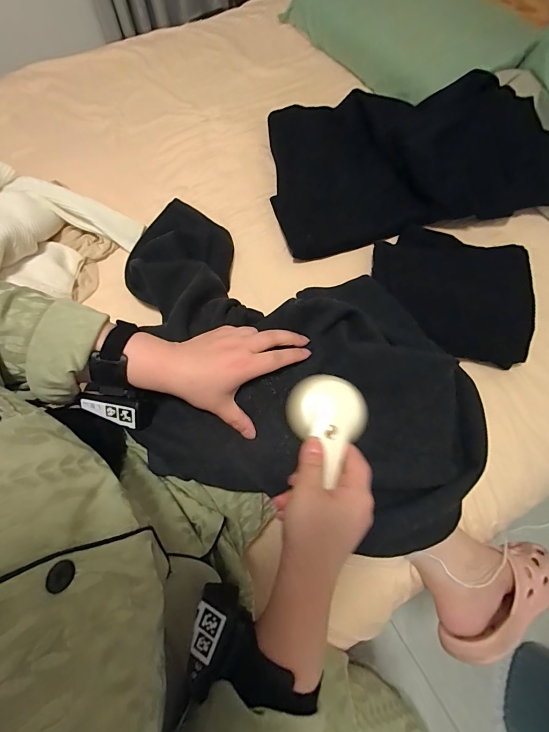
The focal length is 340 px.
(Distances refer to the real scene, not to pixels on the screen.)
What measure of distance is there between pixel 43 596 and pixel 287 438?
25.1 cm

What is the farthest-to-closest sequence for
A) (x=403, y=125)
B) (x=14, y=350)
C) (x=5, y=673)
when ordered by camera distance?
(x=403, y=125) → (x=14, y=350) → (x=5, y=673)

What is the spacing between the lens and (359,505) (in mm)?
276

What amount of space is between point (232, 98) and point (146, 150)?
27.6 cm

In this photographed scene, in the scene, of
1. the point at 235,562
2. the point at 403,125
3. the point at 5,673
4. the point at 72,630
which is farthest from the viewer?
the point at 403,125

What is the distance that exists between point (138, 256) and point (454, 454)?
0.621m

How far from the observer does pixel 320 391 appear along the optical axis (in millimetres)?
363

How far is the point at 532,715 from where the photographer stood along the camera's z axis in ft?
2.297

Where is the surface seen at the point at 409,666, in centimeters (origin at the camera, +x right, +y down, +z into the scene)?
(30.4, 67.3, 80.3)

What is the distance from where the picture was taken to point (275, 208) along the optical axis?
75.1 centimetres

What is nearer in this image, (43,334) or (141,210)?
(43,334)

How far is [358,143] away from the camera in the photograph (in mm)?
747

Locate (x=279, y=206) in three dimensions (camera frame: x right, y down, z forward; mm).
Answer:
(9, -360, 751)

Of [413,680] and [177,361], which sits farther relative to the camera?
[413,680]

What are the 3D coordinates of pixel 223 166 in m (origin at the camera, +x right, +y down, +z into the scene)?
(-0.125, -0.484, 0.801)

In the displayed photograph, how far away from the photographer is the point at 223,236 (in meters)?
0.687

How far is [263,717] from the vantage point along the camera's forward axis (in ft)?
0.735

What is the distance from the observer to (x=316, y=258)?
27.17 inches

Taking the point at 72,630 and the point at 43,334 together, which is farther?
the point at 43,334

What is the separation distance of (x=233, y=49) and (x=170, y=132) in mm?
363

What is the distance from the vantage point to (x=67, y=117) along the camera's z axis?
88.2 cm

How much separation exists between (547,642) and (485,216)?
1.033 metres

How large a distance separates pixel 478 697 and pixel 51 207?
1.409 m
